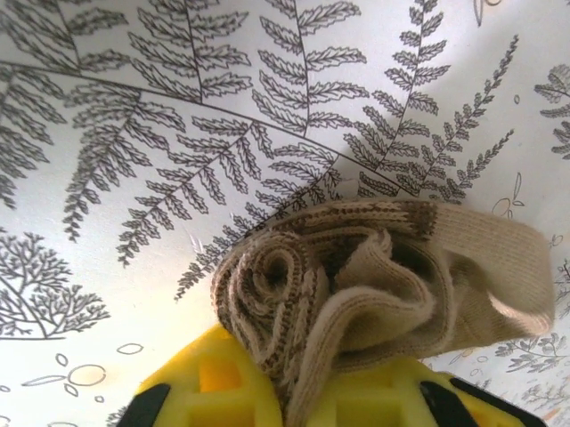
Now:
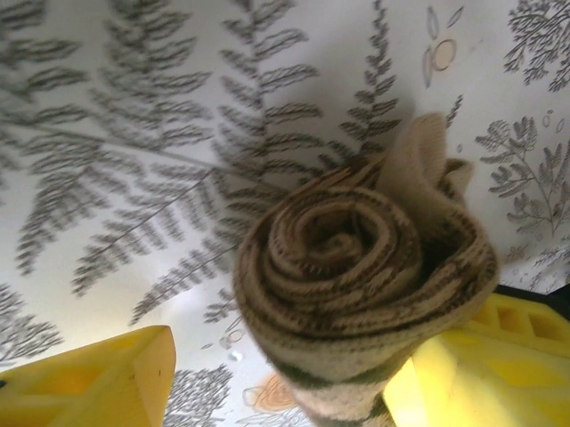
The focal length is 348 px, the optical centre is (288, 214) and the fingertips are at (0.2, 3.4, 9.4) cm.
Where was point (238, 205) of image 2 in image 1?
[280, 165]
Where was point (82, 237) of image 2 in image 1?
[124, 200]
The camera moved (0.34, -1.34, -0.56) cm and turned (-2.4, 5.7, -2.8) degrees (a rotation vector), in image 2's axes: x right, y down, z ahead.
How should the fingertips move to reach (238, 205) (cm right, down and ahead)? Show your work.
Same point in image 1: (280, 165)
Lens distortion: small
With the camera's turn undone = (280, 165) rotated by (2.4, -5.7, 2.8) degrees = (248, 148)
Disparity in y = 148 - 205 = -57 px
Pixels from centre = 148 - 214 = -66 px
Depth = (focal length * move down - pixels from centre * move ahead) / disparity = (348 * (-1.34) - (-66) * (-0.56)) / (-57) = (-466.32 - 36.96) / (-57) = -503.28 / (-57) = 8.8 cm
Right of the camera = (x - centre x) * depth / focal length = (238 - 288) * 8.8 / 348 = -1.3 cm
Down from the camera = (y - centre y) * depth / focal length = (205 - 214) * 8.8 / 348 = -0.2 cm
From the fingertips = (right, down, depth) - fingertips = (-1.3, -0.2, 8.8) - (0.2, 3.4, 9.4) = (-1.5, -3.6, -0.6) cm
Between the fingers? no
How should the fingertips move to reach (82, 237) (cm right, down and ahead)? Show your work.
Same point in image 1: (124, 200)
Lens distortion: small
With the camera's turn undone = (124, 200) rotated by (2.4, -5.7, 2.8) degrees = (80, 175)
Disparity in y = 175 - 237 = -62 px
Pixels from centre = 175 - 214 = -39 px
Depth = (focal length * move down - pixels from centre * move ahead) / disparity = (348 * (-1.34) - (-39) * (-0.56)) / (-62) = (-466.32 - 21.84) / (-62) = -488.16 / (-62) = 7.9 cm
Right of the camera = (x - centre x) * depth / focal length = (82 - 288) * 7.9 / 348 = -4.7 cm
Down from the camera = (y - centre y) * depth / focal length = (237 - 214) * 7.9 / 348 = 0.5 cm
From the fingertips = (right, down, depth) - fingertips = (-4.7, 0.5, 7.9) - (0.2, 3.4, 9.4) = (-4.9, -2.9, -1.5) cm
Between the fingers? no
